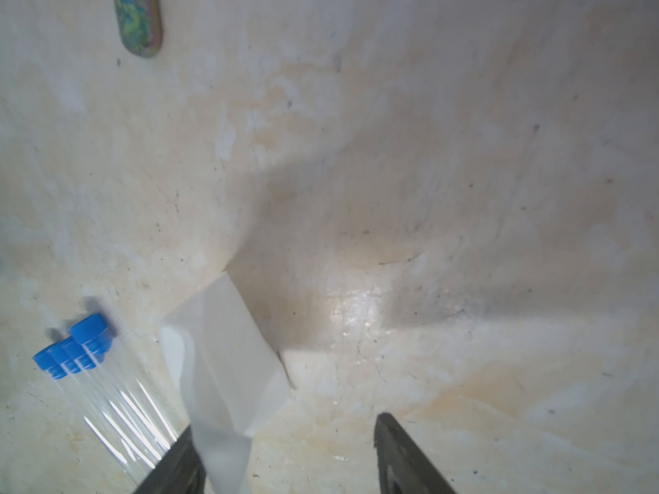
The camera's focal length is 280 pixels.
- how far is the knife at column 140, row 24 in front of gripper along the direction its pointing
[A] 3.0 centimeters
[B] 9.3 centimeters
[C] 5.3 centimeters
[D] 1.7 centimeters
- [C] 5.3 centimeters
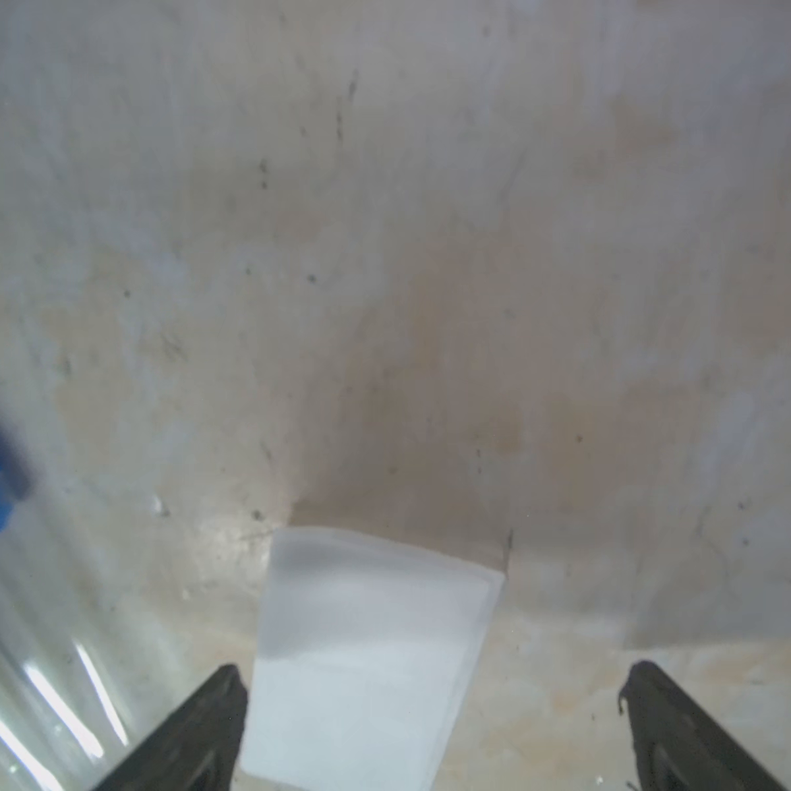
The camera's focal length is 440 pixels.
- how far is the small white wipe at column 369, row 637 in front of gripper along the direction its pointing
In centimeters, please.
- 1.0 centimeters
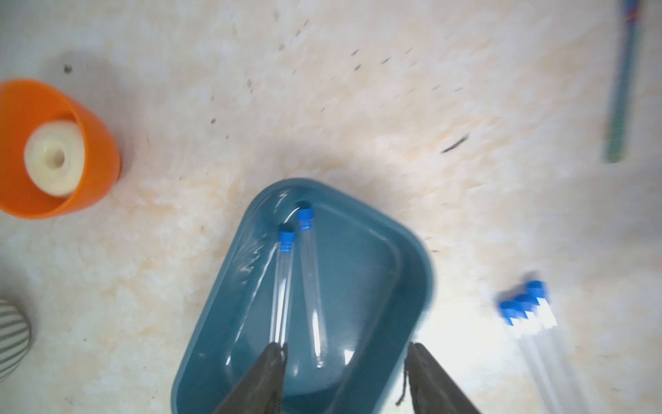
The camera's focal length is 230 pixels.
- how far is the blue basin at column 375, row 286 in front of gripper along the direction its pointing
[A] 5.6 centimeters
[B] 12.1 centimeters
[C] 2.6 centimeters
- [B] 12.1 centimeters
